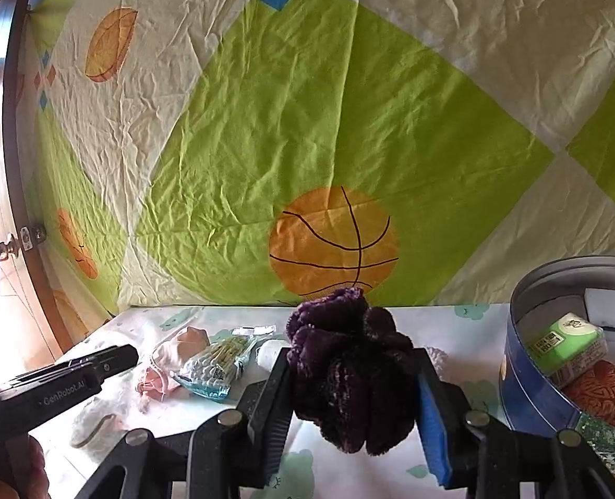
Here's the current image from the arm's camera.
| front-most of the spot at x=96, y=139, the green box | The green box. |
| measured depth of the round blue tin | 14.6 cm. |
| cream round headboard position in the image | Not in the image. |
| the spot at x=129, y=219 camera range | 44.1 cm. |
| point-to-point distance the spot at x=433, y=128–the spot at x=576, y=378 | 23.9 cm. |
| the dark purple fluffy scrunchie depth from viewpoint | 9.4 cm. |
